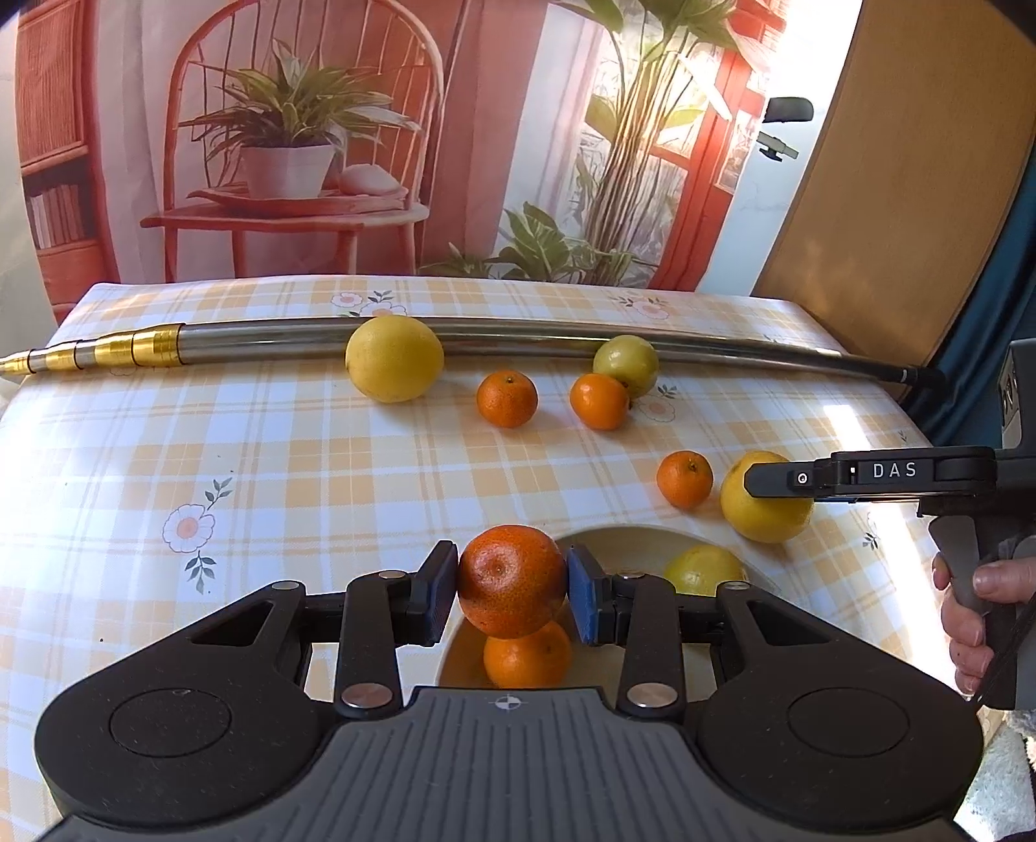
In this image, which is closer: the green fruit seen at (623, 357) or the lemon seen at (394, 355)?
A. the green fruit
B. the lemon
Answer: B
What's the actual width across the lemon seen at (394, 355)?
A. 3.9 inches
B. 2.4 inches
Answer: B
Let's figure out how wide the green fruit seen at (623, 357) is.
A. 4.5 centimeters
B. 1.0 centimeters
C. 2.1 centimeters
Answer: A
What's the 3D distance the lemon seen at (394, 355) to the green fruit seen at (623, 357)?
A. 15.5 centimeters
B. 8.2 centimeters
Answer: A
